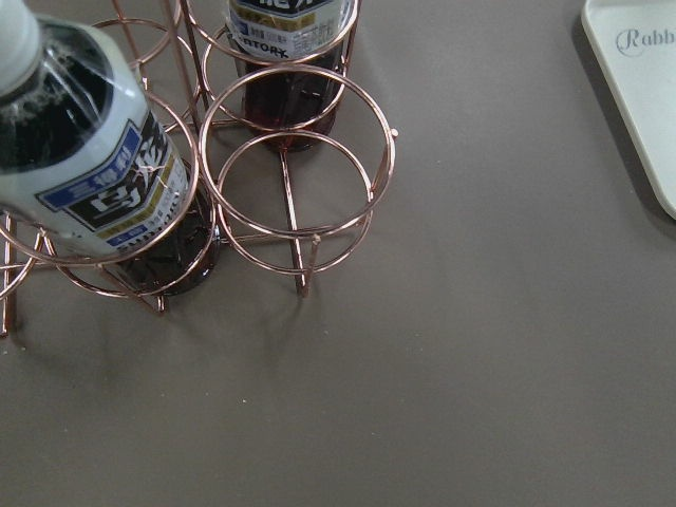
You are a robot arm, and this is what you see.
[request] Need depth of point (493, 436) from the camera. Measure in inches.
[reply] about 12.1 in
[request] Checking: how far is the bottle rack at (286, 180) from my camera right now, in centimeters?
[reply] about 33.8 cm
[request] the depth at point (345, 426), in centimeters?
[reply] about 29.7 cm
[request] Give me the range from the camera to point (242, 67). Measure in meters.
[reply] about 0.265 m
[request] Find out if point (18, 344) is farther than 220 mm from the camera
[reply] yes
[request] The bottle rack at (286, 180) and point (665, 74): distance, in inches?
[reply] about 13.1 in
